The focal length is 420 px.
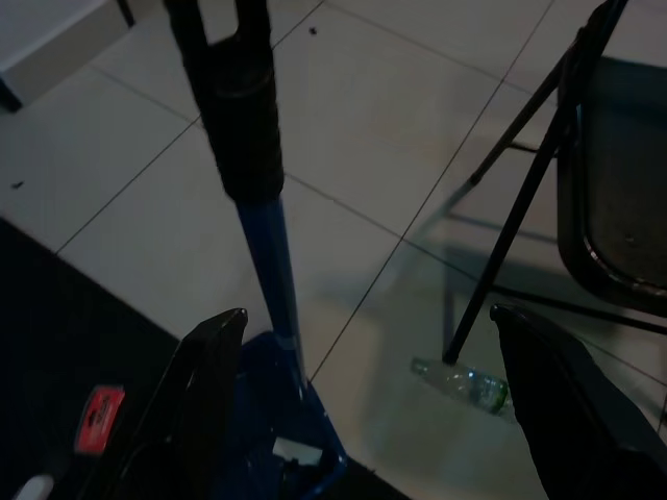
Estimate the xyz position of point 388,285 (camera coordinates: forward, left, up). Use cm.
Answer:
(84.3, -11.3, -7.1)

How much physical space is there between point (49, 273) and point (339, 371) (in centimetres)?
60.6

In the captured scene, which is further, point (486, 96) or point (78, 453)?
point (486, 96)

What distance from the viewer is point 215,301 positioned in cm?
82.4

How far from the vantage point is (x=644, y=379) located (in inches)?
31.19

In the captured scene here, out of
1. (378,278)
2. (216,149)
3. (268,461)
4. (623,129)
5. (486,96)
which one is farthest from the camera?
(486,96)

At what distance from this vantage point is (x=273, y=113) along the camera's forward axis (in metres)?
0.12

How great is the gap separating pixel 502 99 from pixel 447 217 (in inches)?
14.32

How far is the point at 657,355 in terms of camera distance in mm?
813

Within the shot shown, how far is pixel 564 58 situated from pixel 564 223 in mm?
234

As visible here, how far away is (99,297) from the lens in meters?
0.83

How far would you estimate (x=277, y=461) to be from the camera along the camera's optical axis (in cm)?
70.5

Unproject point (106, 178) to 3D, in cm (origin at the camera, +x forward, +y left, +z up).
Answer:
(93.4, 49.4, 15.9)

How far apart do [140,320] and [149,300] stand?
4.1 cm

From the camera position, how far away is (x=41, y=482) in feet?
2.14

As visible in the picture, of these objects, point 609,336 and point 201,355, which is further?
point 609,336

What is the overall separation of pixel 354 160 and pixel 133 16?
0.76 meters

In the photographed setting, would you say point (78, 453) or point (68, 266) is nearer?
point (78, 453)

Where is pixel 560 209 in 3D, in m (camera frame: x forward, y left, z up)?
(0.520, -0.283, 0.050)

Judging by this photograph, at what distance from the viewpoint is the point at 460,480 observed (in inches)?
27.77

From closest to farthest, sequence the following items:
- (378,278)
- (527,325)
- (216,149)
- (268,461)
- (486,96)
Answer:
(527,325), (216,149), (268,461), (378,278), (486,96)

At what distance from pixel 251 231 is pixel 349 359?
2.160ft

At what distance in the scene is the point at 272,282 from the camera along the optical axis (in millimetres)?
217
